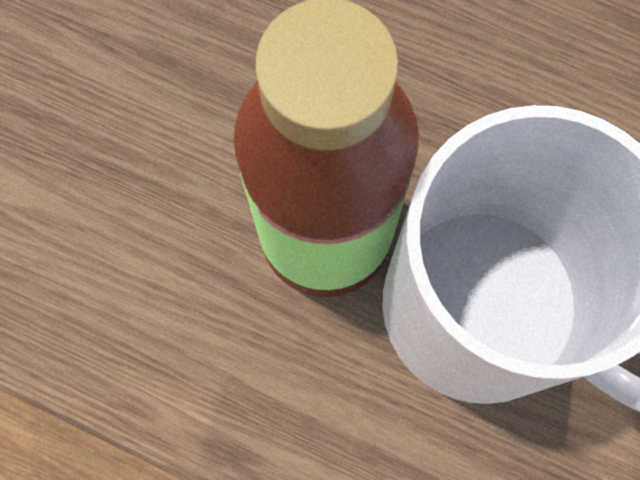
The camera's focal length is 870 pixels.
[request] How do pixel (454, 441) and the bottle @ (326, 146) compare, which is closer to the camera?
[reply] The bottle @ (326, 146)
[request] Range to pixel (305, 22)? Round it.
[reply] 19 centimetres
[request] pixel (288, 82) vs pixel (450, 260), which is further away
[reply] Pixel (450, 260)
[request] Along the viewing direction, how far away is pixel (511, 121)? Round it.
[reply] 23 centimetres
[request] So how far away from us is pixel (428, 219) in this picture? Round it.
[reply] 30 centimetres
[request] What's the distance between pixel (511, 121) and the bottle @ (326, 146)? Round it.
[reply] 6 centimetres
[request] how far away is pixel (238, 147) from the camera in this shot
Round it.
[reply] 22 centimetres
